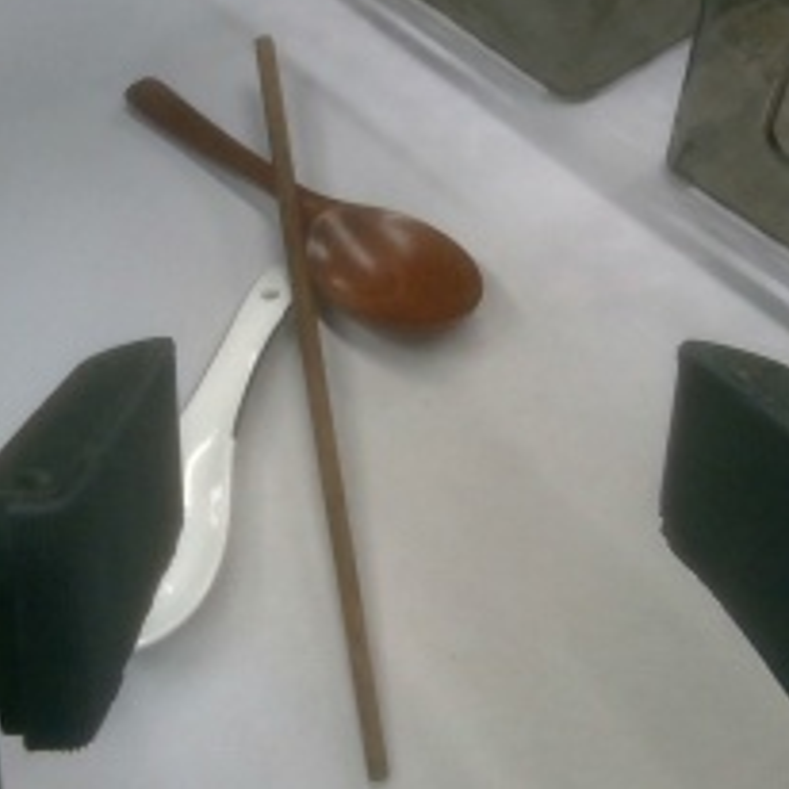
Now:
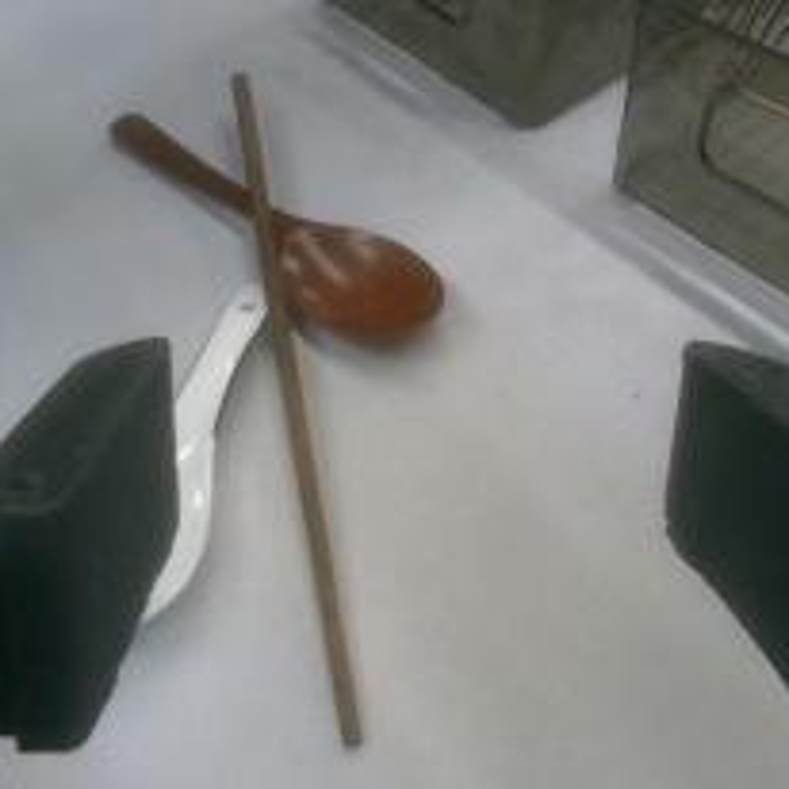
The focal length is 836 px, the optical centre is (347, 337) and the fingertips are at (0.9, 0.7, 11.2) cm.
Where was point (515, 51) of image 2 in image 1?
[563, 16]
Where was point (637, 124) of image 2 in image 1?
[697, 100]
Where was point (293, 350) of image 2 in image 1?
[318, 342]
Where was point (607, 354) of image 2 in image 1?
[656, 354]
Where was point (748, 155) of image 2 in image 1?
out of view
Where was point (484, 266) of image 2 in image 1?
[525, 253]
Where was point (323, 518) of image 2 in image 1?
[349, 528]
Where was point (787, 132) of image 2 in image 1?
out of view
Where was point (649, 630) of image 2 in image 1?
[675, 643]
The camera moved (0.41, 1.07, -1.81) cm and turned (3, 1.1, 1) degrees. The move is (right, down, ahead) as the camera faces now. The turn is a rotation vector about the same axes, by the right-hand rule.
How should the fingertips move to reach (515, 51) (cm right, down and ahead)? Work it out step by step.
In image 1: (563, 16)
Lens distortion: small
Without the rotation = (563, 16) rotated by (-3, -1.1, -1) degrees = (537, 63)
Shift in x = 537 - 515 = 22 px
Pixels from centre = 537 - 347 = 190 px
Depth = (focal length * move right - pixels from centre * move ahead) / shift = (836 * 0.41 - 190 * (-1.81)) / 22 = (342.76 - (-343.9)) / 22 = 686.66 / 22 = 31.2 cm
Right of the camera = (x - centre x) * depth / focal length = (515 - 347) * 31.2 / 836 = 6.3 cm
Down from the camera = (y - centre y) * depth / focal length = (51 - 337) * 31.2 / 836 = -10.7 cm
Offset = (right, down, depth) - fingertips = (6.3, -10.7, 31.2) - (0.9, 0.7, 11.2) = (5.4, -11.4, 20.0) cm
Between the fingers? no
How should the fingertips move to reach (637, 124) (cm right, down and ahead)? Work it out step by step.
In image 1: (697, 100)
Lens distortion: small
Without the rotation = (697, 100) rotated by (-3, -1.1, -1) degrees = (670, 142)
Shift in x = 670 - 637 = 33 px
Pixels from centre = 670 - 347 = 323 px
Depth = (focal length * move right - pixels from centre * move ahead) / shift = (836 * 0.41 - 323 * (-1.81)) / 33 = (342.76 - (-584.63)) / 33 = 927.39 / 33 = 28.1 cm
Right of the camera = (x - centre x) * depth / focal length = (637 - 347) * 28.1 / 836 = 9.7 cm
Down from the camera = (y - centre y) * depth / focal length = (124 - 337) * 28.1 / 836 = -7.2 cm
Offset = (right, down, depth) - fingertips = (9.7, -7.2, 28.1) - (0.9, 0.7, 11.2) = (8.8, -7.9, 16.9) cm
Between the fingers? no
